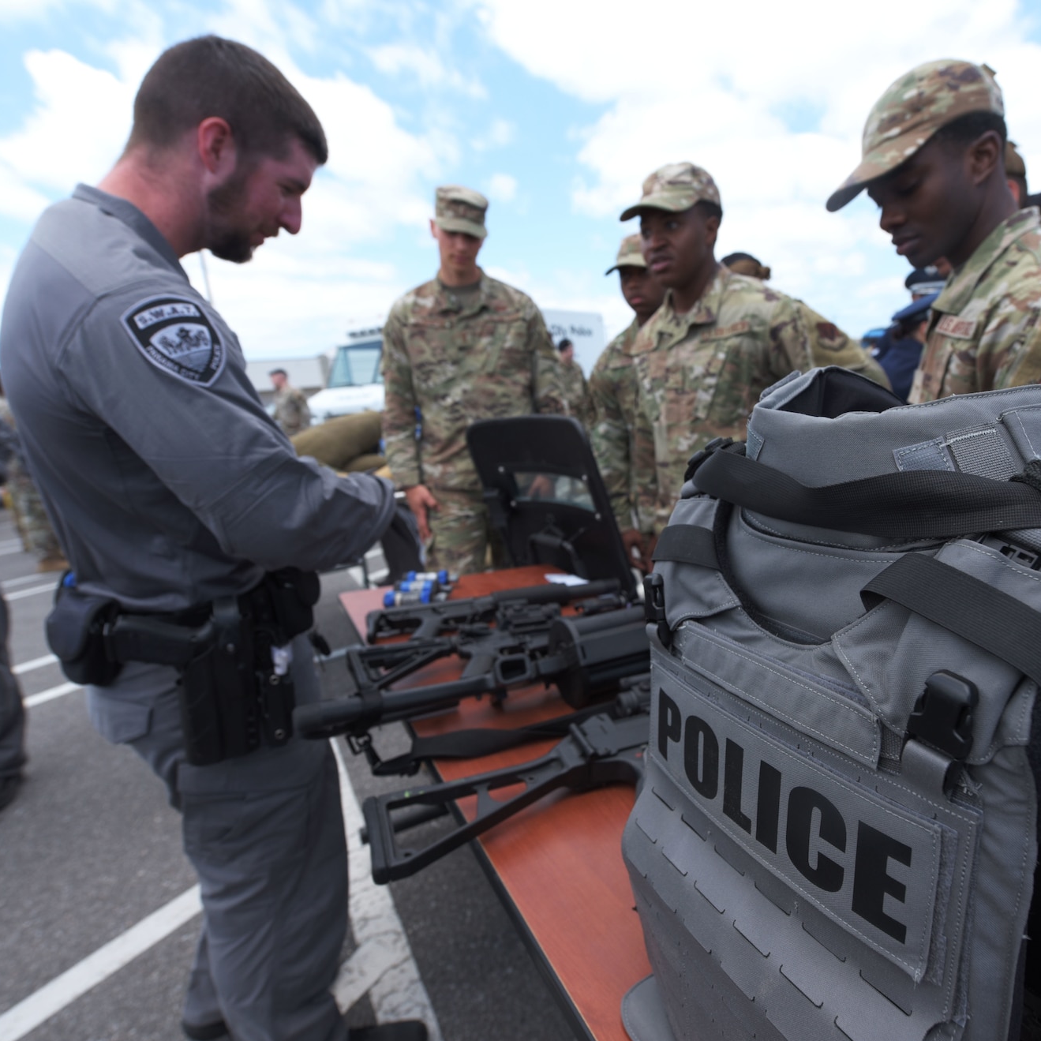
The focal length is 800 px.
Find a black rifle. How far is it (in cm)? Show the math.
Pixel: (487, 655)
Edges: (294, 712), (645, 617)
Size in pixels = sqrt((645 - 294)**2 + (712 - 617)**2) = 364 px
Real size ~ 58.8 cm
Depth = focal length * real size / size in pixels = 800 * 58.8 / 364 = 129.2 cm
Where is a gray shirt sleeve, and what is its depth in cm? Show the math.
Pixel: (219, 442)
Edges: (80, 325), (357, 556)
Size in pixels = sqrt((357 - 80)**2 + (556 - 325)**2) = 361 px
Real size ~ 44.9 cm
Depth = focal length * real size / size in pixels = 800 * 44.9 / 361 = 99.5 cm
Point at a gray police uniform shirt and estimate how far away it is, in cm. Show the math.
Pixel: (157, 423)
Edges: (31, 237), (261, 574)
Size in pixels = sqrt((261 - 31)**2 + (574 - 237)**2) = 408 px
Real size ~ 51.4 cm
Depth = focal length * real size / size in pixels = 800 * 51.4 / 408 = 100.8 cm
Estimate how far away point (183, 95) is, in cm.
109.5
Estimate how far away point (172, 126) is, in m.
1.105
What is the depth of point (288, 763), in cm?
115.9
